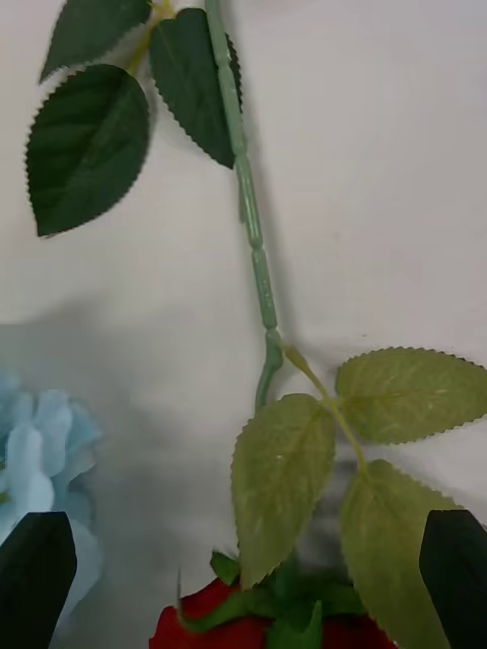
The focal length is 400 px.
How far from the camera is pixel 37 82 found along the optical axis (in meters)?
0.176

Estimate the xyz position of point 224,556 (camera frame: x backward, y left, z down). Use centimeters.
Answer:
(-16.6, 0.6, 9.6)

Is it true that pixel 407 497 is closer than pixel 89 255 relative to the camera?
Yes

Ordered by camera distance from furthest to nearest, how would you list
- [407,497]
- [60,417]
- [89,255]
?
[89,255] > [60,417] > [407,497]

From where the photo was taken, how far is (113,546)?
0.185 m

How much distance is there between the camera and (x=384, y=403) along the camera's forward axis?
13.7cm

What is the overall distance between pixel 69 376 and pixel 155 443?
0.170ft

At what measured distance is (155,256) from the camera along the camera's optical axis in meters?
0.164

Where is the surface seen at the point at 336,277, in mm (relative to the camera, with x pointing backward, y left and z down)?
(-142, -35, -17)

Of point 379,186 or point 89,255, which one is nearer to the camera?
point 379,186

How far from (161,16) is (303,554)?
215mm

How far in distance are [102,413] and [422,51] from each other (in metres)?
0.184

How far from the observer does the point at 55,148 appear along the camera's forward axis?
0.524 feet

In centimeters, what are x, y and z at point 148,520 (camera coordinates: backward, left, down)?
(-17.7, 4.0, 8.7)

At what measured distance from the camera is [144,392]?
0.172 m

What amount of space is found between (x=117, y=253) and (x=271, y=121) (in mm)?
81

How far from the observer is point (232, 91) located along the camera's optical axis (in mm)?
140

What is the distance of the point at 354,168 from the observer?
0.137 meters

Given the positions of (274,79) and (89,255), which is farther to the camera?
(89,255)

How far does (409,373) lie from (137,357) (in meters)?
0.108

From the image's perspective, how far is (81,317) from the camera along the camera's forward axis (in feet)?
0.587

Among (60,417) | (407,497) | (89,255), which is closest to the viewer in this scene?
(407,497)
